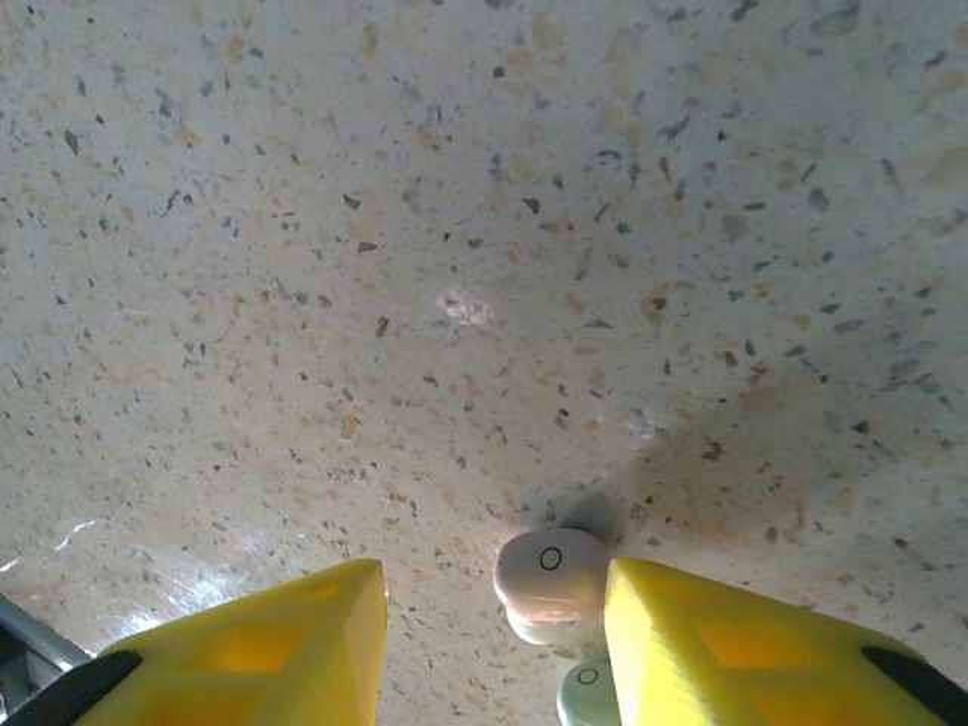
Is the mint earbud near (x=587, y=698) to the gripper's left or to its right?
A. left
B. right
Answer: B
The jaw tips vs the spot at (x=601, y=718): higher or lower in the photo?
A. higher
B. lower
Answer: A
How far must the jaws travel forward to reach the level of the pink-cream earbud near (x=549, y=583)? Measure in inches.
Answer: 0.2 inches
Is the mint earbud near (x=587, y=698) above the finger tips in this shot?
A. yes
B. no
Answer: B
